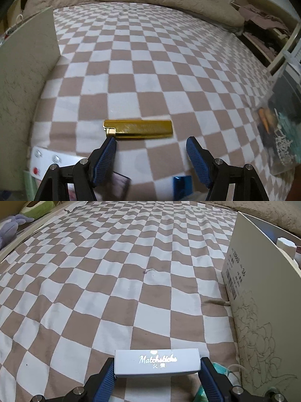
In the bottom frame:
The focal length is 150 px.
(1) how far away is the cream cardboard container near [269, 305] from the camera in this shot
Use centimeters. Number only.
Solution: 10.4
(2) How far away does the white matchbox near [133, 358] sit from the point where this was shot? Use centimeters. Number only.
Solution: 10.2
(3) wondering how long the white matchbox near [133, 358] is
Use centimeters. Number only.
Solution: 6.2
